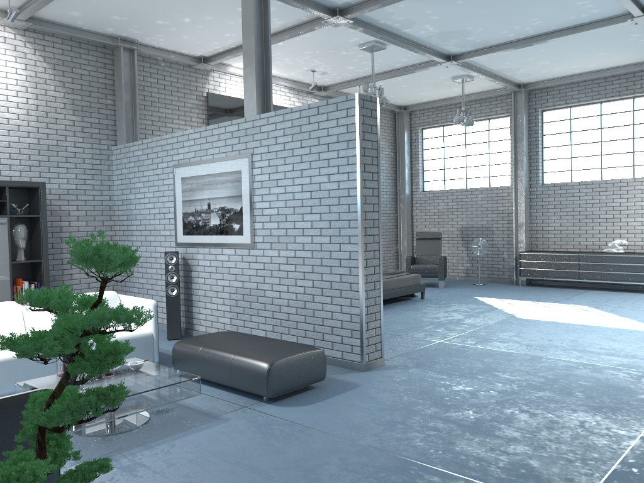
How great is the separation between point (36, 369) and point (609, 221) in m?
9.70

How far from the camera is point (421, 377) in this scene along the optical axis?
4.81m

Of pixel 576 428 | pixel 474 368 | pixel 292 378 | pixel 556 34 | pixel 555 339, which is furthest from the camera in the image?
pixel 556 34

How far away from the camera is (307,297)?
5483 mm

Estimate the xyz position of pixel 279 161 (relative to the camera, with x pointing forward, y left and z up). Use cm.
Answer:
(567, 43, 81)

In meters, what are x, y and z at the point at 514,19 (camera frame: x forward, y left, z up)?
(7.45, -2.57, 2.96)

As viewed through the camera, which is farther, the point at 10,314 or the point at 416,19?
the point at 416,19

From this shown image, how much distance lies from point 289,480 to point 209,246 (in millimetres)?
3907

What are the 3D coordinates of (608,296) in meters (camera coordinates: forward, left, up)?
(9.34, -4.80, -0.92)

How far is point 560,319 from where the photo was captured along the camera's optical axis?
24.1 feet

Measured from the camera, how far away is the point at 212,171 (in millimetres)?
6402

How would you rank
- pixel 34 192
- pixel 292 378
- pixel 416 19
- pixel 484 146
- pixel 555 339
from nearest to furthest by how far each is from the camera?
pixel 292 378 < pixel 555 339 < pixel 34 192 < pixel 416 19 < pixel 484 146

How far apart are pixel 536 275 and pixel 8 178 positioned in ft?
29.6

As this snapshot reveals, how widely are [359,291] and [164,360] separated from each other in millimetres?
2164

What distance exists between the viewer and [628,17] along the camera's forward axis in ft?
24.0

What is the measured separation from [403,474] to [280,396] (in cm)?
158

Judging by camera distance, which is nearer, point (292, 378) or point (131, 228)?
point (292, 378)

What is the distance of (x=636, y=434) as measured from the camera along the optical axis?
11.3ft

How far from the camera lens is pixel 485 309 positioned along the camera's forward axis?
27.4ft

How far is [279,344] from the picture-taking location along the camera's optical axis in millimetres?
4642

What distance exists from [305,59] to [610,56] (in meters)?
5.10

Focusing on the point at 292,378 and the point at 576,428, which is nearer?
the point at 576,428

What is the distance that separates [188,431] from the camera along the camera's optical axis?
3681 millimetres
